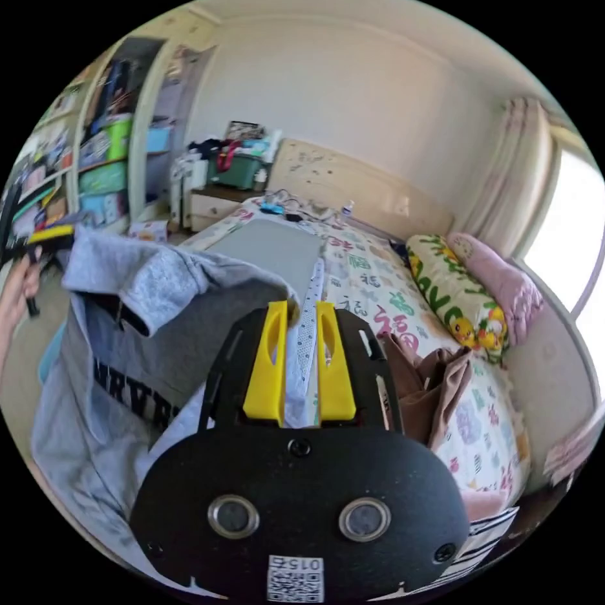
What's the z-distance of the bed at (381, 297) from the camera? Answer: The depth is 0.921 m.
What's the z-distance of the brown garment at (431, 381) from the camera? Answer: The depth is 0.416 m.
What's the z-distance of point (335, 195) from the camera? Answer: The depth is 1.915 m.
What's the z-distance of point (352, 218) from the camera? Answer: The depth is 2.036 m.
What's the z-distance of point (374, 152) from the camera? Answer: The depth is 1.621 m.
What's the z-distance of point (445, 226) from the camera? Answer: The depth is 1.935 m.
